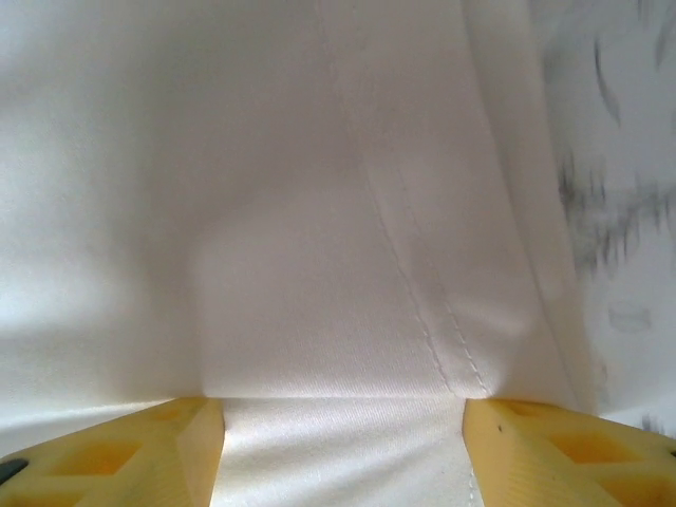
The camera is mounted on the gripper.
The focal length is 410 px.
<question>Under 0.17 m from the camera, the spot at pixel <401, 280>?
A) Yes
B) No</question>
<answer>A) Yes</answer>
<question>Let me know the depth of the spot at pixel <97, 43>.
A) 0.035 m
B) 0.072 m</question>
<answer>B) 0.072 m</answer>
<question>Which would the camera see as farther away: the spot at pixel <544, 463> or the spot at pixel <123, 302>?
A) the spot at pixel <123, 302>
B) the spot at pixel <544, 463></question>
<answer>A) the spot at pixel <123, 302></answer>
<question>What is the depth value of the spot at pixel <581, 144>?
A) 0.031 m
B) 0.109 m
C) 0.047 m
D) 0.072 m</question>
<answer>D) 0.072 m</answer>
